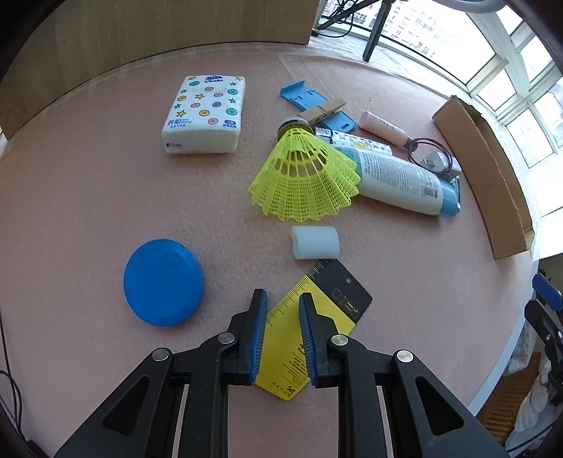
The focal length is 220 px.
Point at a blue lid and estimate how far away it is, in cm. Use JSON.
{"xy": [164, 282], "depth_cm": 10.4}
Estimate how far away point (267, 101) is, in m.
0.174
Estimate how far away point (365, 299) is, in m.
0.140
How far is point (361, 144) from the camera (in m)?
0.168
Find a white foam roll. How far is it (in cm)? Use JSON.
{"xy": [315, 243], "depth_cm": 13.1}
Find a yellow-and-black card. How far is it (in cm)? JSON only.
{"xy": [334, 299], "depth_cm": 13.4}
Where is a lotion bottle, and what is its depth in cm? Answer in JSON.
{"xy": [401, 180], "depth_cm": 14.8}
